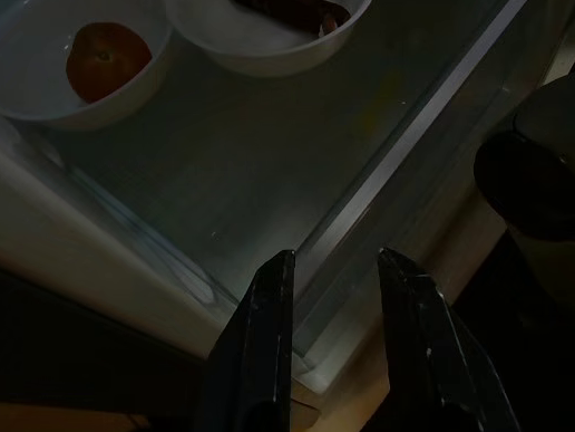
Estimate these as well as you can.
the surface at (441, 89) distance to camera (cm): 32.4
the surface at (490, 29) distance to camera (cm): 33.3
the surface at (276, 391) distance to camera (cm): 6.7
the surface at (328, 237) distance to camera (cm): 28.8
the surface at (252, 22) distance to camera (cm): 35.4
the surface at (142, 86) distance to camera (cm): 32.9
